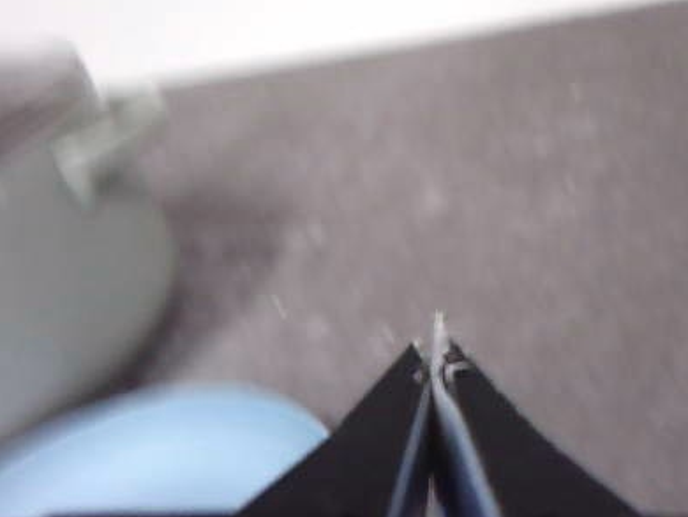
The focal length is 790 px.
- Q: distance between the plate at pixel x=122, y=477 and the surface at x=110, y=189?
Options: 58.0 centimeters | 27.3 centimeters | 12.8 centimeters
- 12.8 centimeters
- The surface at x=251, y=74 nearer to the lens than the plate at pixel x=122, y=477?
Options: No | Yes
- No
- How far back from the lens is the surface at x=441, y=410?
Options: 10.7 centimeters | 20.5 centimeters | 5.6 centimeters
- 10.7 centimeters
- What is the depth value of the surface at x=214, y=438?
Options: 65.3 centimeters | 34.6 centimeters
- 34.6 centimeters
